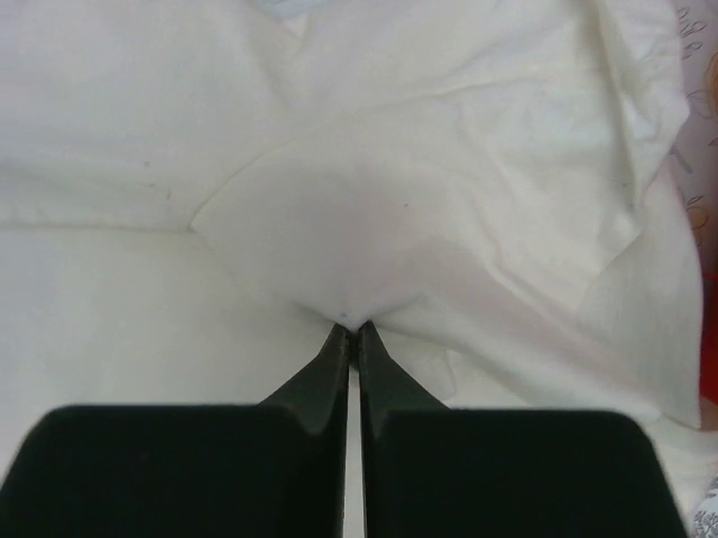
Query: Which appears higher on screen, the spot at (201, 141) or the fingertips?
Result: the spot at (201, 141)
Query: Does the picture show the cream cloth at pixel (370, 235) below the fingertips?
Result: no
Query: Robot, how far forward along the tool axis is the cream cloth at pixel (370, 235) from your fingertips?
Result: roughly 5.4 cm
